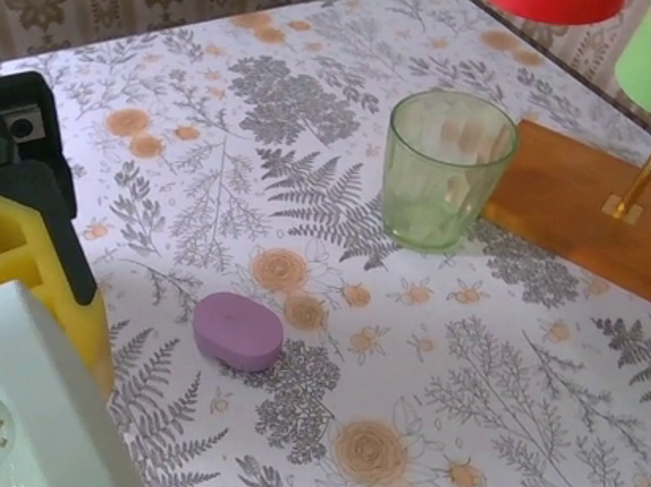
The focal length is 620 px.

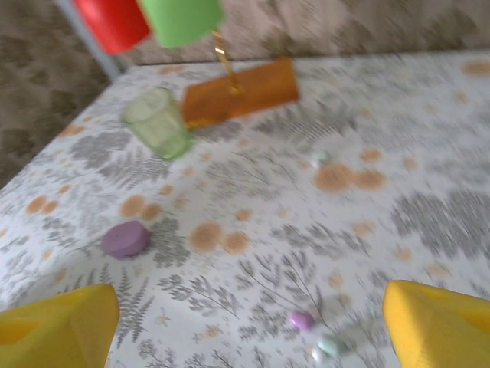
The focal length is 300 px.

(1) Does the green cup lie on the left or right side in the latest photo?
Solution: Left
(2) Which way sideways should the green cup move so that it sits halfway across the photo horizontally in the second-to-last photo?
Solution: Left
